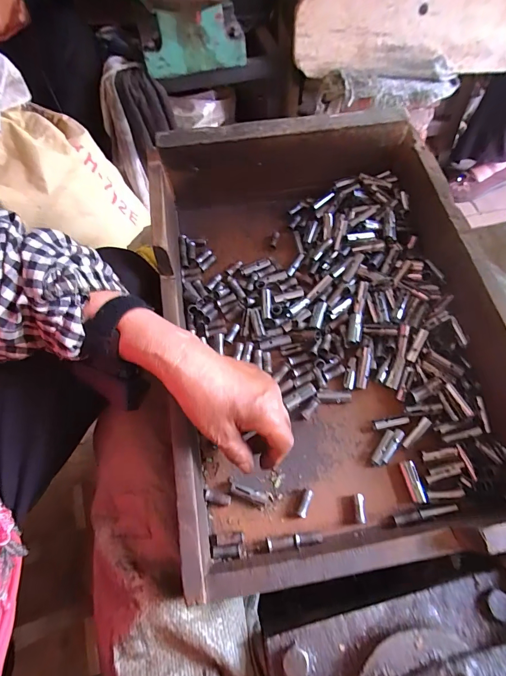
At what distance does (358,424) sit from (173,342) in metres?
0.214

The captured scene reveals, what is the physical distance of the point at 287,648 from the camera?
0.903 ft

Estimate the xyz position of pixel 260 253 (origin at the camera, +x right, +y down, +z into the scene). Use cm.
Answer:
(1.1, -11.0, 46.2)

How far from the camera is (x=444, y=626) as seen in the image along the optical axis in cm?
27.8

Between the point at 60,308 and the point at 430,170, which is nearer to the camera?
the point at 60,308

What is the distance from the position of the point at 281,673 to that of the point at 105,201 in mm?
693

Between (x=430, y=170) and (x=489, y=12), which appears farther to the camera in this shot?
(x=489, y=12)

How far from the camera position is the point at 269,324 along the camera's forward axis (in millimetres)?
416

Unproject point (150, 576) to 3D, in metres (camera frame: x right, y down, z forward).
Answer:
(-0.087, 0.204, 0.314)

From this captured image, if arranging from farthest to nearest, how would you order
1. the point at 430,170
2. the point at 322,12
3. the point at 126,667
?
the point at 322,12, the point at 430,170, the point at 126,667

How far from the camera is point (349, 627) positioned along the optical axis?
282 mm

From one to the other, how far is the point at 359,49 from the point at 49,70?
0.740m

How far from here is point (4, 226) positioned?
30.6 cm

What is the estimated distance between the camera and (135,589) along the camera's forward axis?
30.6 centimetres

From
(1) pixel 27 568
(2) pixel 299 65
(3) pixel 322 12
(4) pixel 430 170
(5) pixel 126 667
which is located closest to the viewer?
(5) pixel 126 667

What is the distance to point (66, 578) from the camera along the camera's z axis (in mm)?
601

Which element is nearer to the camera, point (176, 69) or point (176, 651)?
point (176, 651)

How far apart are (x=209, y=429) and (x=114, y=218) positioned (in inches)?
21.13

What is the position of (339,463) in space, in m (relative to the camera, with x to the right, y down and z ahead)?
(0.089, 0.128, 0.365)

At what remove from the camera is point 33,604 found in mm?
577

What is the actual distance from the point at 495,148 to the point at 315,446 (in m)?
1.116

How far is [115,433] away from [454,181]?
117.6 centimetres

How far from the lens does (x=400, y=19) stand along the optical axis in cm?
68.1
